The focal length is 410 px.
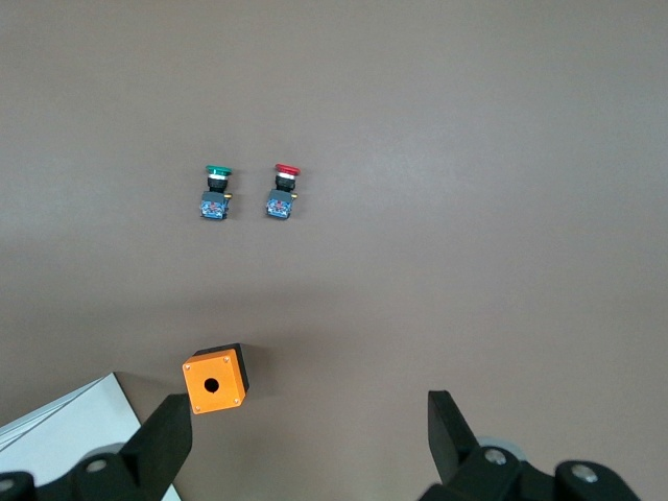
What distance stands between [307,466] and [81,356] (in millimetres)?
411

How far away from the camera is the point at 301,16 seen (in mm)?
603

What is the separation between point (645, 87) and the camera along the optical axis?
61.3cm

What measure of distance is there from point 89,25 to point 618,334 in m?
0.959

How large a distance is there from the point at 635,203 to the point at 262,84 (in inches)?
24.00

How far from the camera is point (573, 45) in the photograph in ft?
1.992

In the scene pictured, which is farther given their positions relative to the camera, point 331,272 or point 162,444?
point 331,272

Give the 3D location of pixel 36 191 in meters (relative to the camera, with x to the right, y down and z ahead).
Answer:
(-0.471, -0.095, 0.626)

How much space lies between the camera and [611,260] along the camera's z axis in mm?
637

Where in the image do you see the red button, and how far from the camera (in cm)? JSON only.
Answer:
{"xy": [284, 193], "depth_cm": 59.9}

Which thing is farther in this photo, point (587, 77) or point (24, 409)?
point (24, 409)

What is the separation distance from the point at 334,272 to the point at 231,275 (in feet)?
0.537

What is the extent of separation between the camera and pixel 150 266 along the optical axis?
639 mm

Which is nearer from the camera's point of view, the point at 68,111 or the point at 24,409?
the point at 68,111

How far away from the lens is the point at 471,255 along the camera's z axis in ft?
2.090

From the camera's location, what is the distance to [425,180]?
62.6 cm

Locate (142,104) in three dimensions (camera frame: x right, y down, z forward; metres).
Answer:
(-0.298, -0.226, 0.616)

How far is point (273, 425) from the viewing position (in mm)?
663
